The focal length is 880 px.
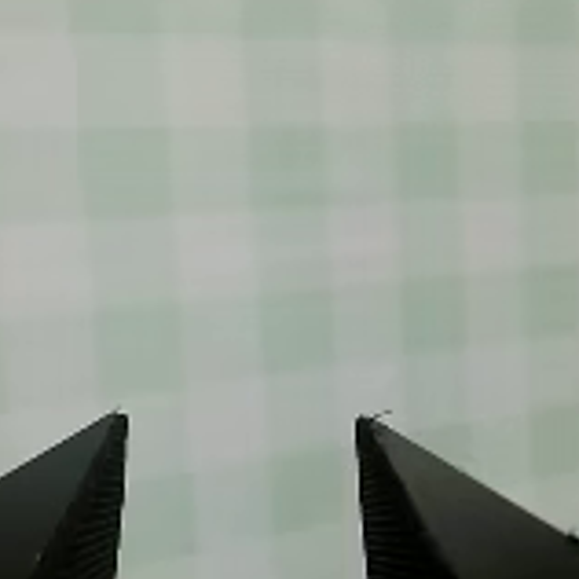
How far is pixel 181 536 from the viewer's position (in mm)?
397

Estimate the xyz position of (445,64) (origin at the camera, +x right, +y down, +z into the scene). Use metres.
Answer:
(0.078, -0.114, 0.451)

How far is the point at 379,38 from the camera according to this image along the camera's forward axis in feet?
1.423

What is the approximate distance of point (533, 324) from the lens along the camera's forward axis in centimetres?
48.2

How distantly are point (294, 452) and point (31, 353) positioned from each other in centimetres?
13.4

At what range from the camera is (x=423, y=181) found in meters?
0.448

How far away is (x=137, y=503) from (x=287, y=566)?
84 mm

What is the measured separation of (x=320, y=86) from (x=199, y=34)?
0.063m

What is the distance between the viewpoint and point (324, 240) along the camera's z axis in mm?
425

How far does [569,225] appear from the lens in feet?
1.607

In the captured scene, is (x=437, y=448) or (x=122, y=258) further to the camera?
(x=437, y=448)

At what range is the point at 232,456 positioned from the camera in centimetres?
40.7

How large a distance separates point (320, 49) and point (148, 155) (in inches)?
3.94

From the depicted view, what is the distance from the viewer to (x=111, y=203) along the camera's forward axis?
379 mm

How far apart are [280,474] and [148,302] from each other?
0.105 m

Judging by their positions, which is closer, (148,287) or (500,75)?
(148,287)

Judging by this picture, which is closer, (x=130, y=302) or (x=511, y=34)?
(x=130, y=302)

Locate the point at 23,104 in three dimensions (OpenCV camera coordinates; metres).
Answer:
(-0.110, -0.077, 0.362)

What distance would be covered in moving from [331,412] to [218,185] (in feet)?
0.404

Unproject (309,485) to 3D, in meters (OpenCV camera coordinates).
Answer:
(0.010, 0.095, 0.425)

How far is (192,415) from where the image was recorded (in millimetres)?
398
